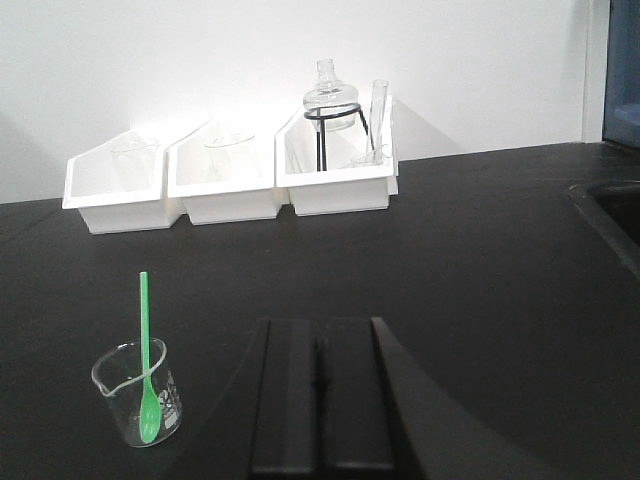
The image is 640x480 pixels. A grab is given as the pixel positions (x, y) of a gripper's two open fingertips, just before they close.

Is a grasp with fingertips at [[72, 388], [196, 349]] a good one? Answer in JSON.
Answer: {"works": true}

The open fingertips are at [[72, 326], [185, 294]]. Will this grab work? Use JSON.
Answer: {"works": false, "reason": "off_balance"}

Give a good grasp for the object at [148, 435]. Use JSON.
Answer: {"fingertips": [[80, 386], [190, 353]]}

